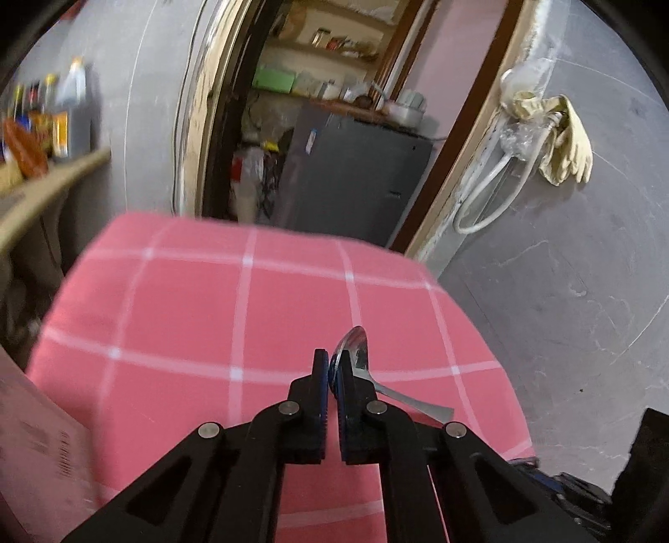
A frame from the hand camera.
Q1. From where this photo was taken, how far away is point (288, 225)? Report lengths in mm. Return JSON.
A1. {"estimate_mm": 1154}

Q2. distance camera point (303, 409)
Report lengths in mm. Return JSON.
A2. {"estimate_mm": 79}

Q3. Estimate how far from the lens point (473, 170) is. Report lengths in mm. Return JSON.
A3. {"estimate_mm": 595}

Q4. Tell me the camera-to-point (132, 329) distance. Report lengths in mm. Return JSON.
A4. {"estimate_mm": 157}

